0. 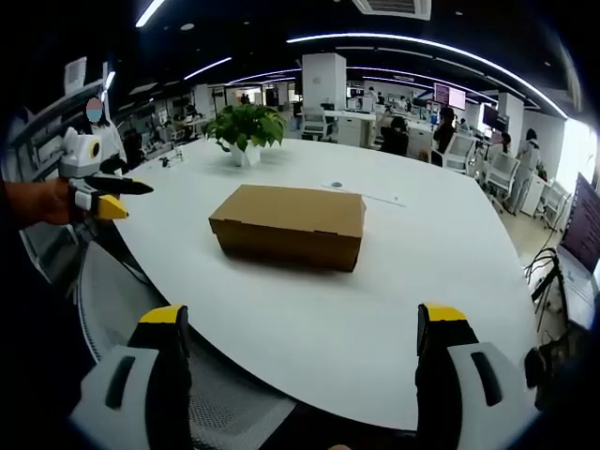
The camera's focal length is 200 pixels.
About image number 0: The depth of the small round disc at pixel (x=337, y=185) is 68.0 cm.
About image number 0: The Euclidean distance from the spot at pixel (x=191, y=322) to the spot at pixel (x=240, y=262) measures 16.5 cm.
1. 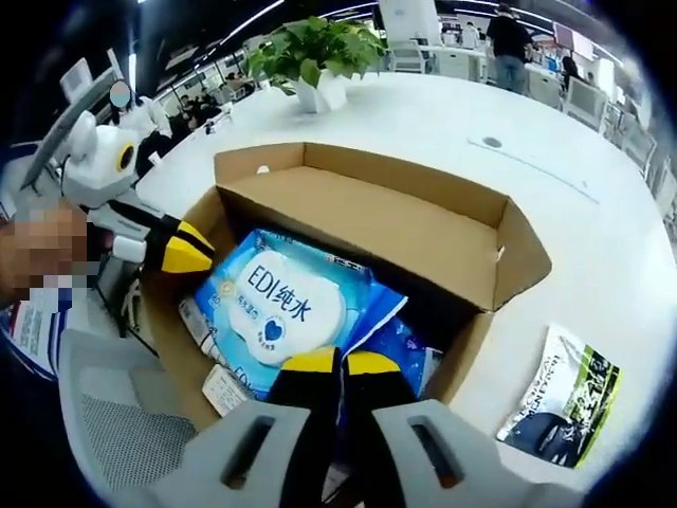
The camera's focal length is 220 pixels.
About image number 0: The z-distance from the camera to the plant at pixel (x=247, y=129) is 74.3 cm.
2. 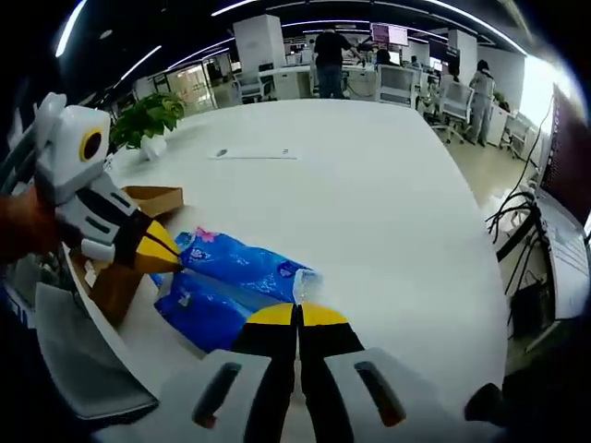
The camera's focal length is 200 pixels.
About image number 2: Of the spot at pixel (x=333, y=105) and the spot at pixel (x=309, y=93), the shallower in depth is the spot at pixel (x=333, y=105).
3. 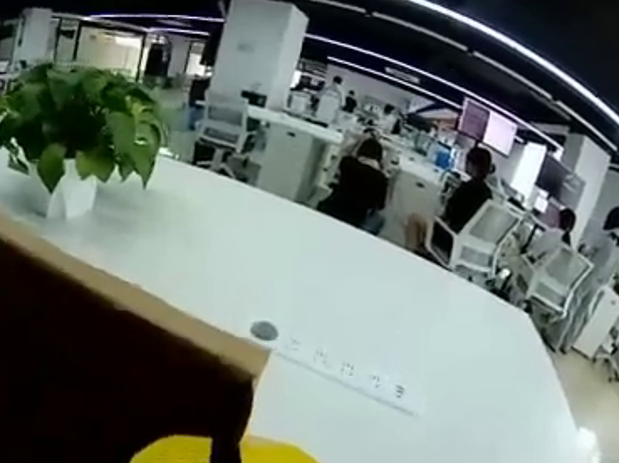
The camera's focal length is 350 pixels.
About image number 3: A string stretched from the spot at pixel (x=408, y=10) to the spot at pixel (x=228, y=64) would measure 287.6 cm.
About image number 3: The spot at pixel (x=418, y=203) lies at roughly 291.4 cm from the camera.
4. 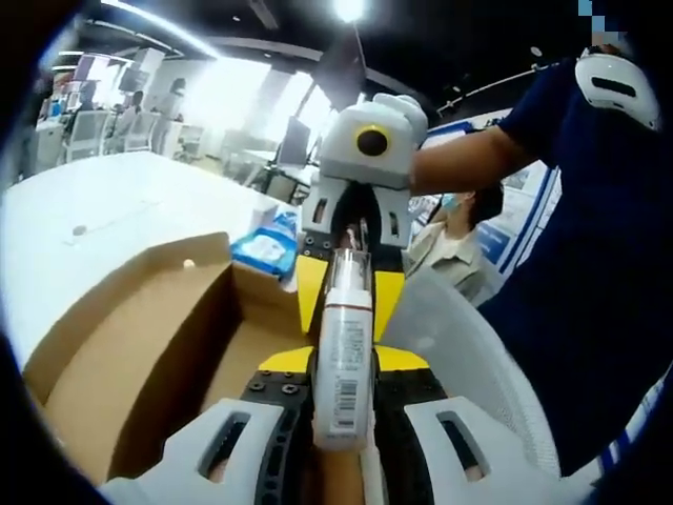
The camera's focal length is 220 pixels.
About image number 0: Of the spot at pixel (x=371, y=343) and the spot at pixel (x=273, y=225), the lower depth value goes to the spot at pixel (x=371, y=343).
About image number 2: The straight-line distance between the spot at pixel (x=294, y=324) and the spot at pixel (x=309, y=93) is 354.3 cm.
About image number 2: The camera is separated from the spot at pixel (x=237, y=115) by 82.9 cm.
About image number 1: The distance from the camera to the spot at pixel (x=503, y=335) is 14.8 cm.
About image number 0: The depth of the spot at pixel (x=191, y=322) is 27.4 cm.
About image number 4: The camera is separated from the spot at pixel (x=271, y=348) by 26.0 cm.
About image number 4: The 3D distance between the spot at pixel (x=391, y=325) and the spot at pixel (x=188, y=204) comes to 58.5 cm.
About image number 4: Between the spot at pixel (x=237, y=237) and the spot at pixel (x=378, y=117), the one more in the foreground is the spot at pixel (x=378, y=117).
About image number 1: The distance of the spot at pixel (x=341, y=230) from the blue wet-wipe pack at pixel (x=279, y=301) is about 6.5 cm.
